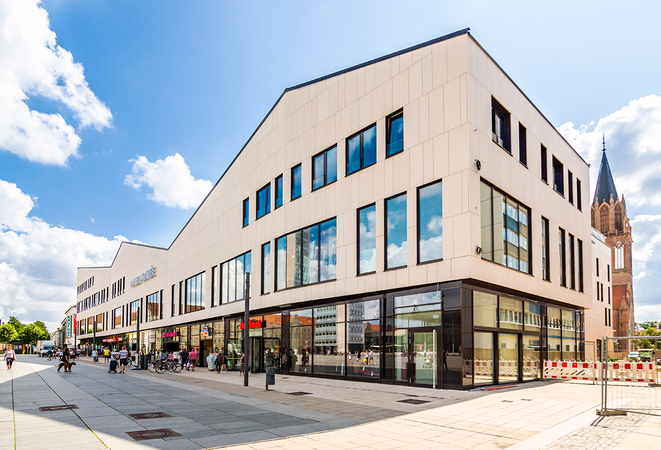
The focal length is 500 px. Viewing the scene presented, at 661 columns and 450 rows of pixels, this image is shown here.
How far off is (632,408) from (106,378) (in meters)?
24.4

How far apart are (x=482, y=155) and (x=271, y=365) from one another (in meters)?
17.8

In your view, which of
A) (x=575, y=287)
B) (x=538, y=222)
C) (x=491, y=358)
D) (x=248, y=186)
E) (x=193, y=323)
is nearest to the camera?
(x=491, y=358)

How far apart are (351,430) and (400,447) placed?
72.6 inches

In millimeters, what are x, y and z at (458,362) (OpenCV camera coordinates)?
(4677, 5058, 18344)

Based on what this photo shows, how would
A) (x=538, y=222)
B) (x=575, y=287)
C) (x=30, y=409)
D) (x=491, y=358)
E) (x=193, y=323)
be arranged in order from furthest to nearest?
1. (x=193, y=323)
2. (x=575, y=287)
3. (x=538, y=222)
4. (x=491, y=358)
5. (x=30, y=409)

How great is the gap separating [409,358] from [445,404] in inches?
214

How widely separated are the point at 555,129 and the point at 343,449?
1001 inches

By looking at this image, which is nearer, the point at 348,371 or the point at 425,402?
the point at 425,402

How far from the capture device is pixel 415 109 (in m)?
21.4

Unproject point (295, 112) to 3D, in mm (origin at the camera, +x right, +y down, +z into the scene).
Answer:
(-2155, -6837, 30438)

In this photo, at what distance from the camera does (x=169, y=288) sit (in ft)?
177

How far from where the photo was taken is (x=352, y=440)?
9797 millimetres

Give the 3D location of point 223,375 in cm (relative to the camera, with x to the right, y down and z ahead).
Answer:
(-647, 910, 3031)

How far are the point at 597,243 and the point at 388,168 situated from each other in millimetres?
37016

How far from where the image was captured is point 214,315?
40906 mm

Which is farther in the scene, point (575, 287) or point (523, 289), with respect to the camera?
point (575, 287)

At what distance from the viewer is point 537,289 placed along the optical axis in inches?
969

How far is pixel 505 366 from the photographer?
69.5 feet

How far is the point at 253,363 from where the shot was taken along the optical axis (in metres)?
32.2

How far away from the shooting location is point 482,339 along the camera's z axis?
64.4 ft

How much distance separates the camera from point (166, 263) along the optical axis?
5572 cm

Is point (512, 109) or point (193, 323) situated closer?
point (512, 109)
